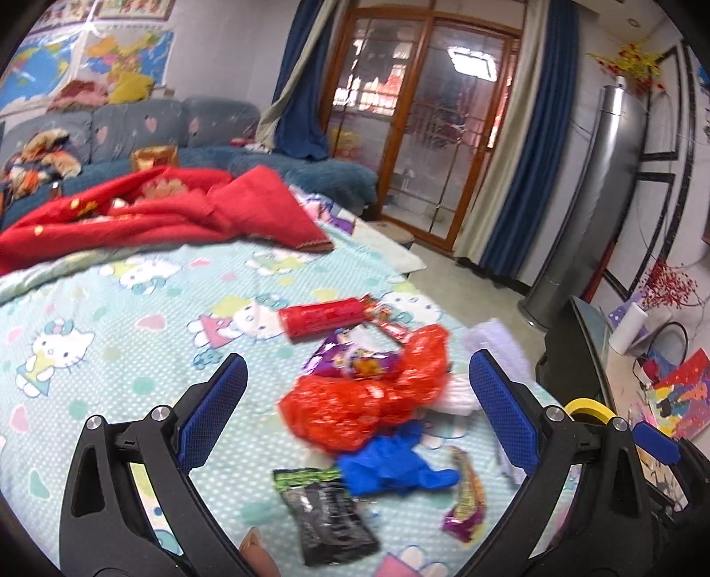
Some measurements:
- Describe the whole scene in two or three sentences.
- A gripper is held over a bed with a light, cartoon-cat patterned sheet, where crumpled wrappers and plastic are piled together. Behind the bed are a red blanket, a blue-grey sofa and maps on the wall. Glass doors with long curtains and a tall silver cylinder stand toward the right.
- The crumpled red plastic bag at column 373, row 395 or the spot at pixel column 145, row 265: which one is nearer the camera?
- the crumpled red plastic bag at column 373, row 395
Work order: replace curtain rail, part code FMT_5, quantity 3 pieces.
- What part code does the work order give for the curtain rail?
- The part code for the curtain rail is FMT_5.
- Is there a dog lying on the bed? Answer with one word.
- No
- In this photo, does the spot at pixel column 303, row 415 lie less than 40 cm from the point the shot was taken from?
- yes
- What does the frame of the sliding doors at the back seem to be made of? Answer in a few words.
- Brown wood
